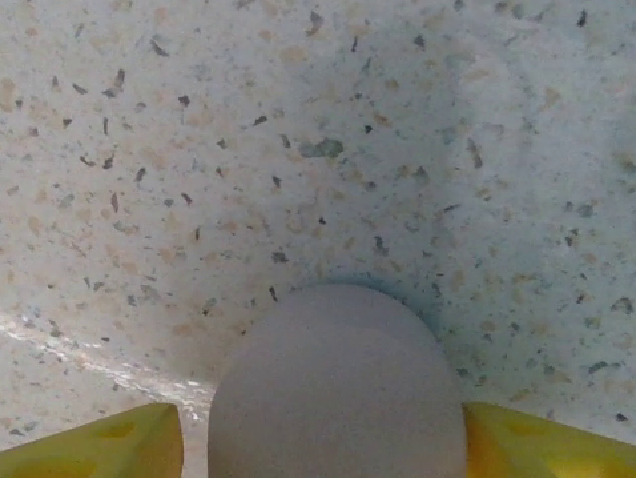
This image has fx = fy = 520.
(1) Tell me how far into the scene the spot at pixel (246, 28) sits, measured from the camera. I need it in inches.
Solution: 3.4 in
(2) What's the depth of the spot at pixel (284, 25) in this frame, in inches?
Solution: 3.4 in
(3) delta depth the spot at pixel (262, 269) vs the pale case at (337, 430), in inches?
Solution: 0.8 in
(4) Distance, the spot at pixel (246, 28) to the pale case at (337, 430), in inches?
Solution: 2.6 in
